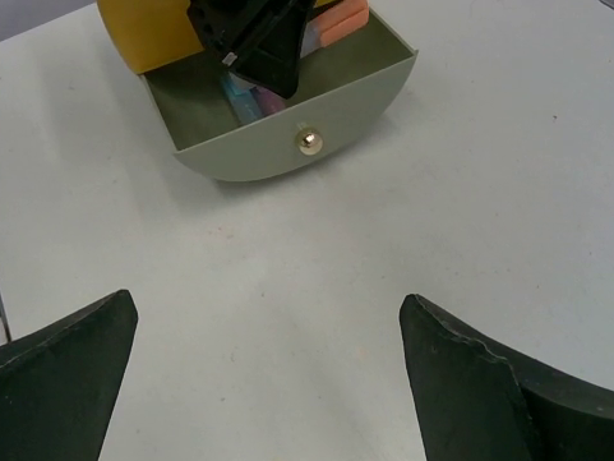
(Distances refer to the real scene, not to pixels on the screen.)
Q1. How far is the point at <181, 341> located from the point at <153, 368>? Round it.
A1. 3 cm

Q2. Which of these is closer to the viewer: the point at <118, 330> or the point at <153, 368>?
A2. The point at <118, 330>

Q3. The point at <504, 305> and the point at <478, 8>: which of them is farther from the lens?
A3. The point at <478, 8>

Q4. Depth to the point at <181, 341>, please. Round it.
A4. 39 cm

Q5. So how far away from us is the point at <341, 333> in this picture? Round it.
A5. 39 cm

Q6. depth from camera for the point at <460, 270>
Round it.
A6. 41 cm

